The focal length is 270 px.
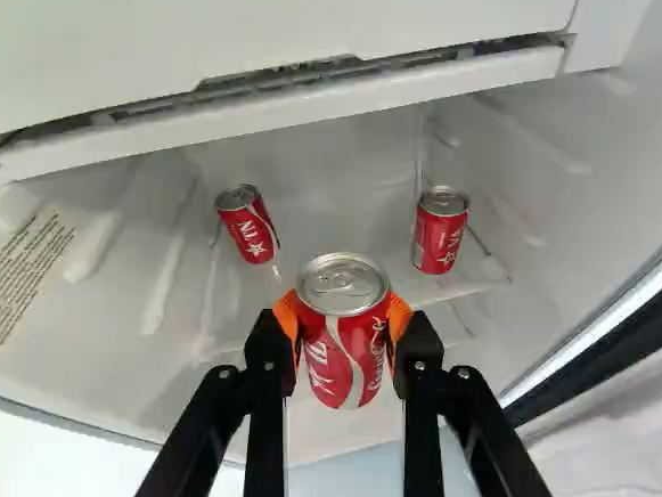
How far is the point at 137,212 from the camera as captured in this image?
284mm

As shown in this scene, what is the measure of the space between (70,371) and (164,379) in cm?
9.7

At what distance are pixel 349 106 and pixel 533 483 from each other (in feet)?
0.61

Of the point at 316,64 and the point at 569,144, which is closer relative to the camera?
the point at 316,64

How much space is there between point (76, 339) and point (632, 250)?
0.40 metres

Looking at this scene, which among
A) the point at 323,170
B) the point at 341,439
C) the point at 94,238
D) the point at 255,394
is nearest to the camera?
the point at 255,394

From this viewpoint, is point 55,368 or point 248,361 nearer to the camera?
point 248,361

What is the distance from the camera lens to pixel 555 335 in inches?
10.81

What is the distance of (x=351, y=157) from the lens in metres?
0.48

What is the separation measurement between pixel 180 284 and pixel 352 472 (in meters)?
0.49

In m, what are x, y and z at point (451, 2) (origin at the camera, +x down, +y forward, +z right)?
(-0.122, 0.131, 0.060)

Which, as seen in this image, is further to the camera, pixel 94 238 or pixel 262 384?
pixel 94 238

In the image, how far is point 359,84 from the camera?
15.6 centimetres

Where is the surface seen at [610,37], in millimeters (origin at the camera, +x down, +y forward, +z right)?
(-130, 152, 171)

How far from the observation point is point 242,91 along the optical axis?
0.504ft

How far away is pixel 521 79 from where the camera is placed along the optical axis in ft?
0.54

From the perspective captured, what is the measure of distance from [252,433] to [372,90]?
0.18 meters

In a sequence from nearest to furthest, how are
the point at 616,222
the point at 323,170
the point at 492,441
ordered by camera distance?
the point at 492,441, the point at 616,222, the point at 323,170

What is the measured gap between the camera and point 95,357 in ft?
0.66

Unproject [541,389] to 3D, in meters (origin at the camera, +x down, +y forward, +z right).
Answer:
(0.178, 0.320, 0.267)

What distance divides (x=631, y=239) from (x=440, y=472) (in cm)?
22.4

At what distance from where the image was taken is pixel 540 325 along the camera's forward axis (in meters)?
0.29

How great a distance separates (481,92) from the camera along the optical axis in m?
0.30
